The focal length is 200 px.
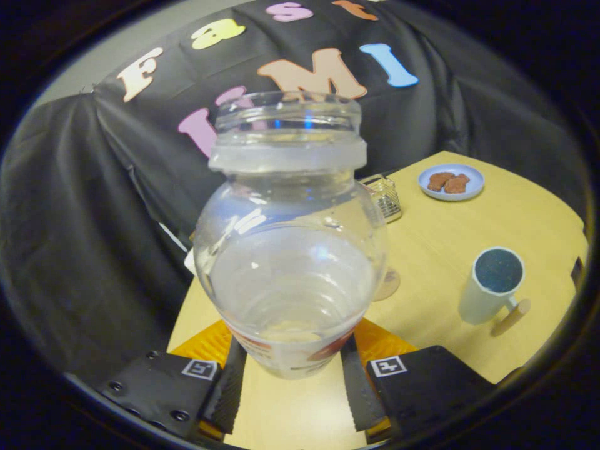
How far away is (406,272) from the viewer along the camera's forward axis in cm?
31.6

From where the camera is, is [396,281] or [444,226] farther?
[444,226]

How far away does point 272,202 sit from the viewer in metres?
0.06

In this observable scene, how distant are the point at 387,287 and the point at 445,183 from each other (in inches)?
14.95

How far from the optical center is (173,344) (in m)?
0.35

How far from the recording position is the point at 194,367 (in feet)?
0.19

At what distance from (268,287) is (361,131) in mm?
769

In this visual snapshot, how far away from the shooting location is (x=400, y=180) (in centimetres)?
60.7

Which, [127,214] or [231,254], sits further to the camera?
[127,214]

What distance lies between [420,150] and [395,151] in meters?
0.12

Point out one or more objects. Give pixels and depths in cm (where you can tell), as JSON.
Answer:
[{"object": "light blue plate", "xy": [450, 182], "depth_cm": 42.6}, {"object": "light wooden table", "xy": [454, 237], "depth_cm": 32.6}, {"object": "clear plastic bottle", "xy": [291, 250]}, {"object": "pale mug", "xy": [490, 288]}, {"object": "small wire basket", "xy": [384, 197]}, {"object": "thin round disc", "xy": [387, 284], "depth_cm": 30.9}]

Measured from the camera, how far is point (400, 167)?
73.0cm

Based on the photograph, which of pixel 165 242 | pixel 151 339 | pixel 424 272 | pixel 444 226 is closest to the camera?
pixel 424 272

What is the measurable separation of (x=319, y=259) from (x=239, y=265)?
0.03 meters

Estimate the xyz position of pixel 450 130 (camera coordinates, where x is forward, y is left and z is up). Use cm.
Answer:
(63.2, -67.3, 49.2)

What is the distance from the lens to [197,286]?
0.54 m

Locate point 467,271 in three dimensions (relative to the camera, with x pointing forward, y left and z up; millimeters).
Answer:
(250, -282, -85)

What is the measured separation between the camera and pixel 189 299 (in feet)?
1.60
